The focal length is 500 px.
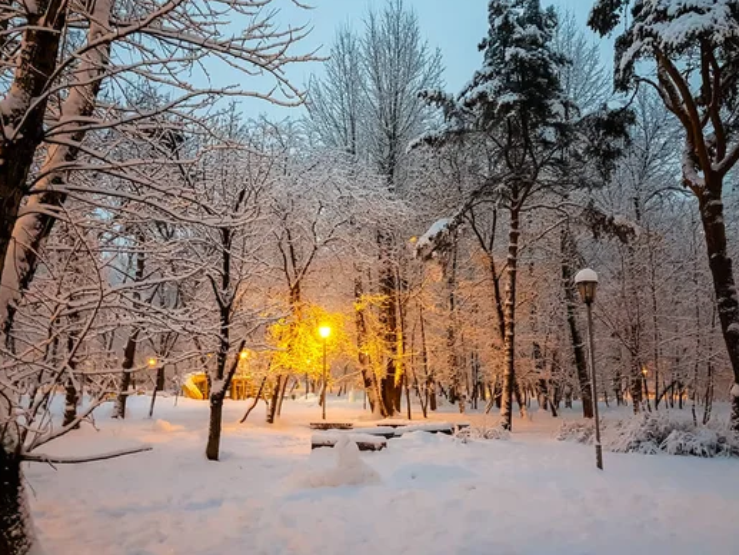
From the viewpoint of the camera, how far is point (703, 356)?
16.8m

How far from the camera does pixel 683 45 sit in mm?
8665

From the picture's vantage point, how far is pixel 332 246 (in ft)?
54.7

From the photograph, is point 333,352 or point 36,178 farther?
point 333,352

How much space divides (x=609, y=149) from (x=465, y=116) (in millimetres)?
3614

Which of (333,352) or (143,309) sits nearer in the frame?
(143,309)

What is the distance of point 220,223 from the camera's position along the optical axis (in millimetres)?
3725

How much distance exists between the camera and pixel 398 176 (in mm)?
18865

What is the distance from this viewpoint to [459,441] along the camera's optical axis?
9.43 m

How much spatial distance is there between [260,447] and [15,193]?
805 cm

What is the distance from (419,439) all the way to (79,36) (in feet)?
27.0

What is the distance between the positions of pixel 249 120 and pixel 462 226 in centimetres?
745

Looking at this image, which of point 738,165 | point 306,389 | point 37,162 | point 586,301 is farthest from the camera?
point 306,389

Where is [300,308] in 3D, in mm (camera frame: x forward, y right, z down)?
(14837, -2052, 921)

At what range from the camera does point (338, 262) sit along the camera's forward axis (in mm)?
18201

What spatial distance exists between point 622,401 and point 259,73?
32206 millimetres

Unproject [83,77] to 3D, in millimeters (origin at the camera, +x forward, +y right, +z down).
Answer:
(3969, -2263, -1576)

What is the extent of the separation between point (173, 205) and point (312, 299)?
13.4m

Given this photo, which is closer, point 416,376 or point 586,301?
point 586,301

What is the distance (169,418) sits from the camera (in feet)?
51.1

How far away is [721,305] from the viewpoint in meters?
9.82

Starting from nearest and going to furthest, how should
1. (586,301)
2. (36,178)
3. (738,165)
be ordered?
(36,178), (586,301), (738,165)

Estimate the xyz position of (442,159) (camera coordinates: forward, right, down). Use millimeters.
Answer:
(17934, 2584, -4182)
